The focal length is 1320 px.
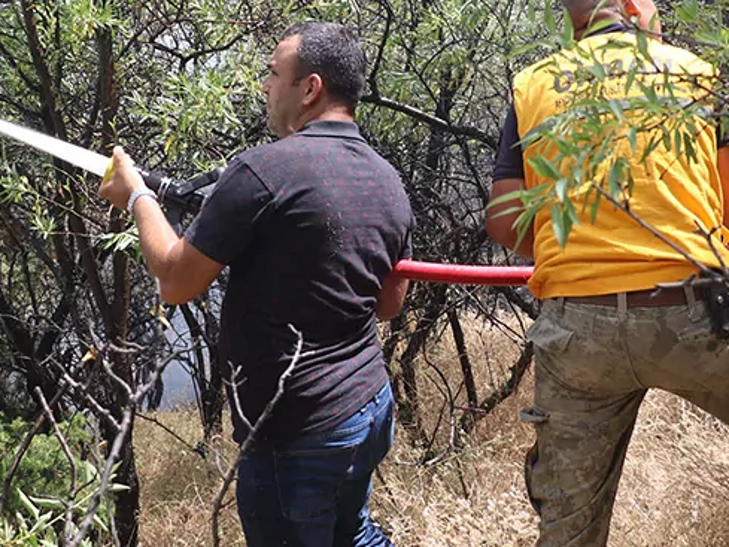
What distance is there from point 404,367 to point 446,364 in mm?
1672

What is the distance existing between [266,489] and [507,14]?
3205 mm

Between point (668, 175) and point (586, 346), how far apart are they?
18.2 inches

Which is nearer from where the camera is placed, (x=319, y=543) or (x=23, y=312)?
(x=319, y=543)

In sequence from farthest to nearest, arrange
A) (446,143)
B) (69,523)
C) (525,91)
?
(446,143) → (525,91) → (69,523)

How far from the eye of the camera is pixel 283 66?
11.4ft

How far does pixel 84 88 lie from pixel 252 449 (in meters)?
2.37

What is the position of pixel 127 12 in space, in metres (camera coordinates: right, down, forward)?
(-0.86, -0.95, 4.81)

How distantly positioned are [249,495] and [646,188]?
1.22m

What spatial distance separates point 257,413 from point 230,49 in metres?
2.04

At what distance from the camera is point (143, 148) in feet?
16.5

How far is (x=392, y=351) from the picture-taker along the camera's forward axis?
6.39 m

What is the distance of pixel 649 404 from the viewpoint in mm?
6006

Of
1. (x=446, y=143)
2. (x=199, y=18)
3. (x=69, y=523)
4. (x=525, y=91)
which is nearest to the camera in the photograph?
(x=69, y=523)

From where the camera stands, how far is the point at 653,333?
3145mm

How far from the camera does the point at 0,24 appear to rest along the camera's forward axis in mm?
4932

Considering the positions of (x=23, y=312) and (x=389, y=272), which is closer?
(x=389, y=272)

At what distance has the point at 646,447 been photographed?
538 centimetres

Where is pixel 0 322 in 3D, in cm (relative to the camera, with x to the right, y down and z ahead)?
(-168, 23, 617)

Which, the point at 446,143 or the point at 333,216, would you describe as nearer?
the point at 333,216

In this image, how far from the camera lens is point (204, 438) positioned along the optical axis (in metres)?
6.36

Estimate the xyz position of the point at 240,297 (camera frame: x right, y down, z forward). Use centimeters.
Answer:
(-31, 6, 330)

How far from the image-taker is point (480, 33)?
5683 mm
